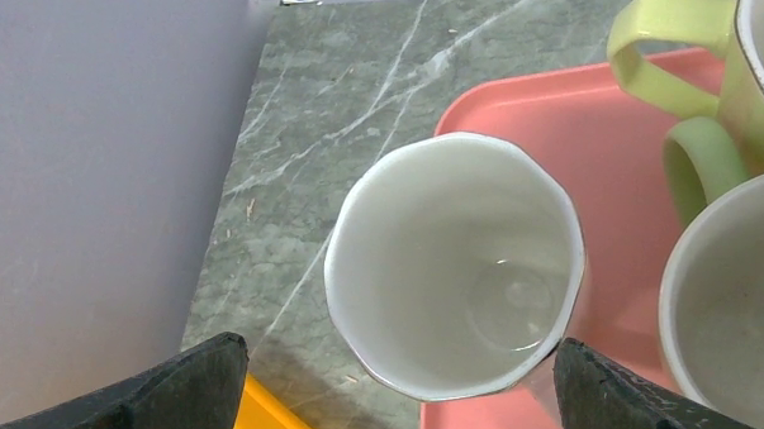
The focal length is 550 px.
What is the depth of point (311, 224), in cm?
32.9
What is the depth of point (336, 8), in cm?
35.5
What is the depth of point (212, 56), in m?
0.369
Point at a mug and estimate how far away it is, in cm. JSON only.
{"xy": [454, 276], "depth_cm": 25.2}
